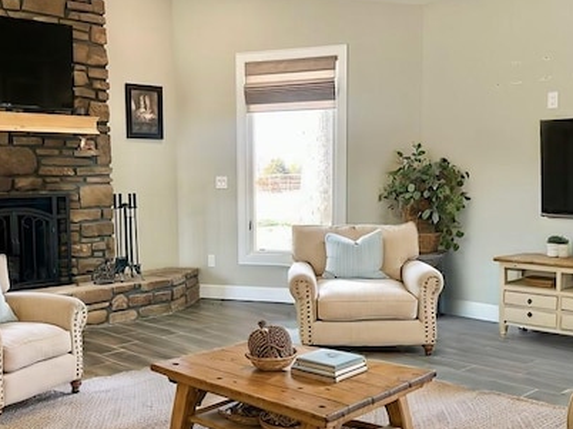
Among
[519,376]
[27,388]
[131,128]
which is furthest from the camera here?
[131,128]

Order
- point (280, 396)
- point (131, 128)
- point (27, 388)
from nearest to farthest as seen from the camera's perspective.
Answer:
point (280, 396), point (27, 388), point (131, 128)

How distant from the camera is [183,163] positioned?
22.0ft

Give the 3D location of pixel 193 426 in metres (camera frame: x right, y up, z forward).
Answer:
(-0.46, -1.05, 3.18)

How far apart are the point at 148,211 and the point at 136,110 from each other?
3.28 feet

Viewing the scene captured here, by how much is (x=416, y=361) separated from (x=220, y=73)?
3.53m

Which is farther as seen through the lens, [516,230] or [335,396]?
[516,230]

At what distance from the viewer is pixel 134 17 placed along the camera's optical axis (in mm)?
6268

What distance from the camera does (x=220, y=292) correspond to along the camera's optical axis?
668 cm

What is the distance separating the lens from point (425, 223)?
581 centimetres

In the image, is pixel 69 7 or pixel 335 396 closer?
pixel 335 396

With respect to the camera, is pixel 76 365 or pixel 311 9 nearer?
pixel 76 365

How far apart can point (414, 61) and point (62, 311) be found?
3980mm

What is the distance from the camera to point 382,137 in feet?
20.3

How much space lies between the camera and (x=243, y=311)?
6.05 m

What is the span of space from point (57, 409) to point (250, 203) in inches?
136

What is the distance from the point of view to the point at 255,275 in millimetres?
6579

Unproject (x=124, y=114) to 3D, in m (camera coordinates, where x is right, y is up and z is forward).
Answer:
(-1.55, 0.96, 6.20)

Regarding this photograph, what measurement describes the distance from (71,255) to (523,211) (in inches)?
151

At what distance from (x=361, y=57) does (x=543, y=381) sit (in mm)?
3344

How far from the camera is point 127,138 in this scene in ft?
20.5

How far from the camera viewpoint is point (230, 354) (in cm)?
326

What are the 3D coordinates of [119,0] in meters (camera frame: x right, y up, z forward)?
(-1.58, 2.02, 6.13)
